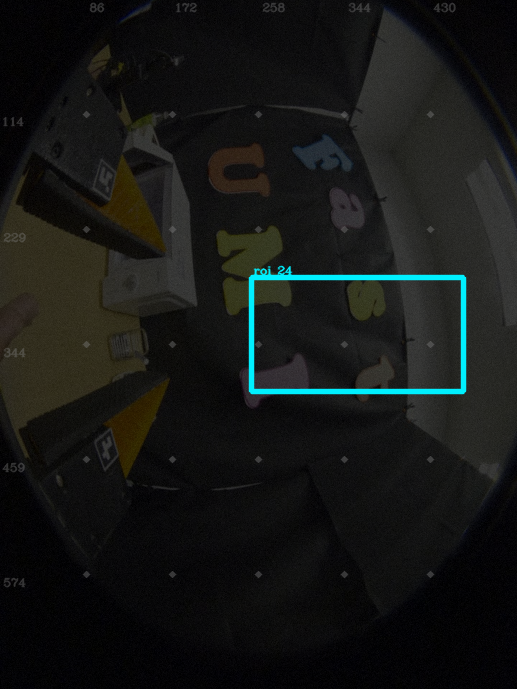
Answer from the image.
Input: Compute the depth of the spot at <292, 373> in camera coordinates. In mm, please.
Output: Around 909 mm
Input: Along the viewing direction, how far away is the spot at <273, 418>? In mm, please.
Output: Around 907 mm
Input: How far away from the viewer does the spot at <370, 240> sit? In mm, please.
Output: Around 950 mm
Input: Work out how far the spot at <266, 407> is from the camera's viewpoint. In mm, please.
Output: Around 897 mm
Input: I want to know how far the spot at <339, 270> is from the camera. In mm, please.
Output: Around 931 mm
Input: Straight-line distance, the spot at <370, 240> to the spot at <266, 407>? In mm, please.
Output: Around 969 mm
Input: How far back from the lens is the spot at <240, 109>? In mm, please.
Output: Around 647 mm
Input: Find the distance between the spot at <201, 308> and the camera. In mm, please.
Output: Around 844 mm
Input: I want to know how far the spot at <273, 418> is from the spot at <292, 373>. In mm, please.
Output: Around 200 mm
